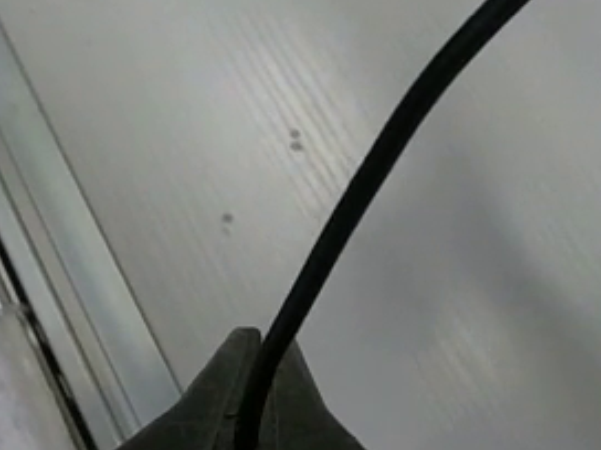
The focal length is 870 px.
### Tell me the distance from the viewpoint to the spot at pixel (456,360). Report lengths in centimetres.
Somewhere near 31.3cm.

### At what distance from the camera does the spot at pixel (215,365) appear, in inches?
4.7in.

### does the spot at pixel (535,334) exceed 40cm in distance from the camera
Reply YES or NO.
NO.

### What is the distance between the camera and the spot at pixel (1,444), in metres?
Looks like 0.316m.

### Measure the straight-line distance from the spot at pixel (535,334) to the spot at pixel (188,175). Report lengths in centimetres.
Around 14.4cm, point to point.

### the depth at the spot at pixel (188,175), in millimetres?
About 341mm from the camera.

